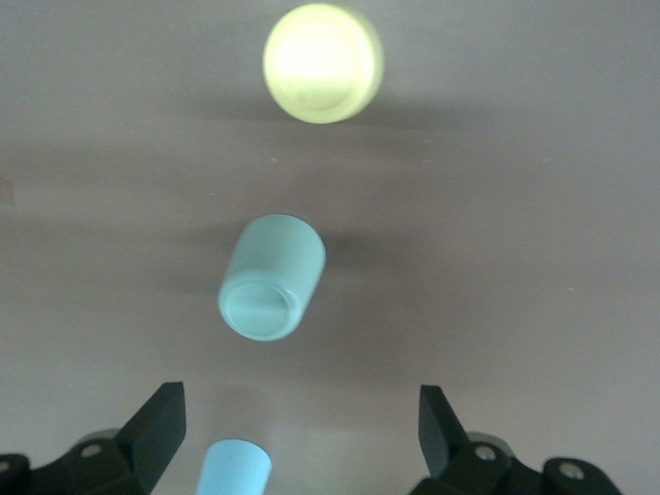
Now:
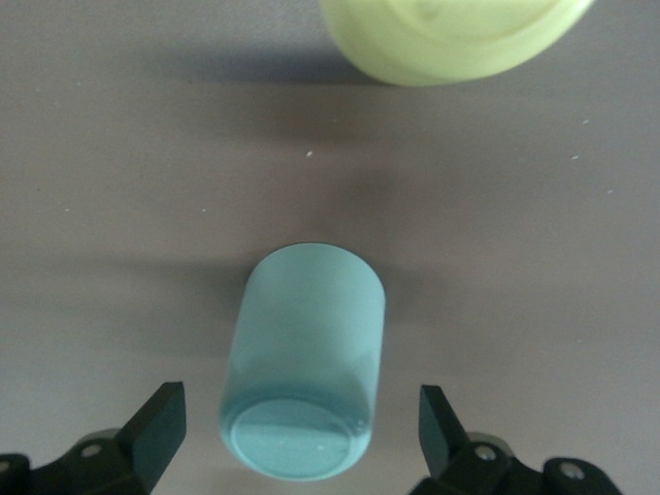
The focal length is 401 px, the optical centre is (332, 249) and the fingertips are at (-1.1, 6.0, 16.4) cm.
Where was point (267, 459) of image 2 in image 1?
[246, 323]
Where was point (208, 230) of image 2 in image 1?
[213, 206]
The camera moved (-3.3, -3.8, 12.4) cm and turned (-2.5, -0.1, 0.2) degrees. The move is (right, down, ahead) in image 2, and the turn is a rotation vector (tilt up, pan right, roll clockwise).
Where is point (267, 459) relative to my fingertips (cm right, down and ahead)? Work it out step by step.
In image 1: (246, 323)
Lens distortion: small
With the camera's turn undone = (246, 323) rotated by (2.5, 0.1, -0.2) degrees = (248, 305)
Parallax in y = 305 - 459 = -154 px
Pixels from centre = 305 - 249 = 56 px
Depth = (focal length * move down - pixels from centre * move ahead) / parallax = (401 * (-3.8) - 56 * 12.4) / (-154) = (-1523.8 - 694.4) / (-154) = -2218.2 / (-154) = 14.4 cm
Right of the camera = (x - centre x) * depth / focal length = (267 - 332) * 14.4 / 401 = -2.3 cm
Down from the camera = (y - centre y) * depth / focal length = (459 - 249) * 14.4 / 401 = 7.5 cm
From the fingertips = (right, down, depth) - fingertips = (-2.3, 7.5, 14.4) - (-1.1, 6.0, 16.4) = (-1.2, 1.5, -2.0) cm
Would the fingertips close on that exact spot? maybe
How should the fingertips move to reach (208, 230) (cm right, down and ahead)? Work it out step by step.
In image 1: (213, 206)
Lens distortion: small
With the camera's turn undone = (213, 206) rotated by (2.5, 0.1, -0.2) degrees = (213, 189)
Parallax in y = 189 - 230 = -41 px
Pixels from centre = 189 - 249 = -60 px
Depth = (focal length * move down - pixels from centre * move ahead) / parallax = (401 * (-3.8) - (-60) * 12.4) / (-41) = (-1523.8 - (-744)) / (-41) = -779.8 / (-41) = 19.0 cm
Right of the camera = (x - centre x) * depth / focal length = (208 - 332) * 19.0 / 401 = -5.9 cm
Down from the camera = (y - centre y) * depth / focal length = (230 - 249) * 19.0 / 401 = -0.9 cm
From the fingertips = (right, down, depth) - fingertips = (-5.9, -0.9, 19.0) - (-1.1, 6.0, 16.4) = (-4.8, -6.9, 2.6) cm
Would the fingertips close on that exact spot? no
